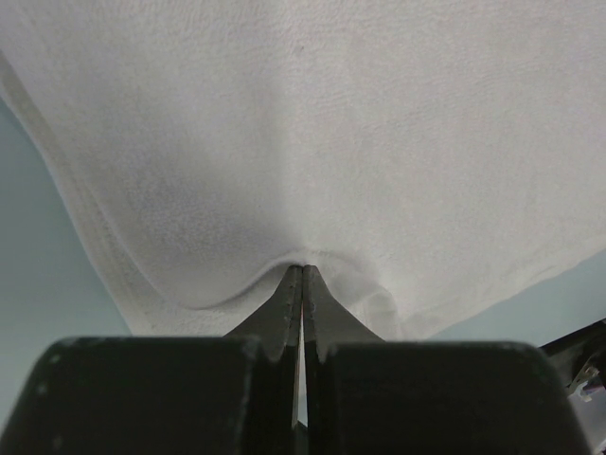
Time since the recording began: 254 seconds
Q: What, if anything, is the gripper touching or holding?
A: The tips of its black jaws are at a white cloth, which is bunched up around them.
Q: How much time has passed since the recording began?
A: 254 seconds
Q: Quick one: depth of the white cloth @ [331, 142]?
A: Approximately 13.1 cm
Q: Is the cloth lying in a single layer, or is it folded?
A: It appears folded, with layers overlapping near its edge.
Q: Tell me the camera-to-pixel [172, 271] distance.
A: Approximately 13.4 cm
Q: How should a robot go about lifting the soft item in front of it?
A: Pinch the fabric firmly between the jaws and lift slowly so that it doesn't slip out.
